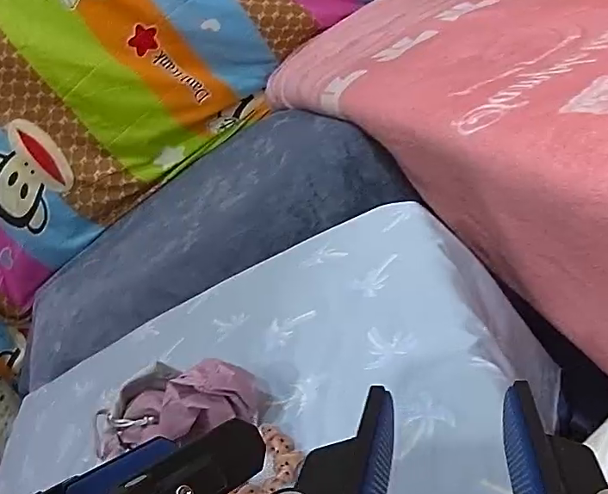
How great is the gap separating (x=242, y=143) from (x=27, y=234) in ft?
1.64

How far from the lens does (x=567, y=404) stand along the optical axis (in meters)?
0.53

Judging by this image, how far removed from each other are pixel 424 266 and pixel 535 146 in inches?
5.79

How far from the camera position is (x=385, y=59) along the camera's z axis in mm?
844

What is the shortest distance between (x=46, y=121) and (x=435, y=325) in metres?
0.91

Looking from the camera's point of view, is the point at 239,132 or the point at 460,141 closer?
the point at 460,141

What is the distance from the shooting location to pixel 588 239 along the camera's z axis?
40.1 cm

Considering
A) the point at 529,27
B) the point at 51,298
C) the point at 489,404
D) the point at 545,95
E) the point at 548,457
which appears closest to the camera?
the point at 548,457

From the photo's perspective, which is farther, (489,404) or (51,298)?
(51,298)

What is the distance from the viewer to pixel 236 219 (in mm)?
834

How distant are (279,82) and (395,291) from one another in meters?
0.77

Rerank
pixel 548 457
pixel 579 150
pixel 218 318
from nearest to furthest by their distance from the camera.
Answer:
pixel 548 457 < pixel 579 150 < pixel 218 318

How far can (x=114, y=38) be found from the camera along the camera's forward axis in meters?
0.96

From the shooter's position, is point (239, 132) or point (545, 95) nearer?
point (545, 95)

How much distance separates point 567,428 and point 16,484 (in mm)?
685

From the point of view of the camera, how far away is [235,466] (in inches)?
5.96

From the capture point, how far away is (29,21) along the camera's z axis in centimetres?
87.3

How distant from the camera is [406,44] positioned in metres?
0.87

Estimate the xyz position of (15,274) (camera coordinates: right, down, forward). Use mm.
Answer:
(-635, 47, 1033)

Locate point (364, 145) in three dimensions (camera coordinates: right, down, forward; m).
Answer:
(0.093, -0.161, 0.839)

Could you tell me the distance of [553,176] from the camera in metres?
0.41

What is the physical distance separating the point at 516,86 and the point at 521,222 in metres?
0.16

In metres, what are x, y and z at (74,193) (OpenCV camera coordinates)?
(-0.489, -0.114, 1.046)
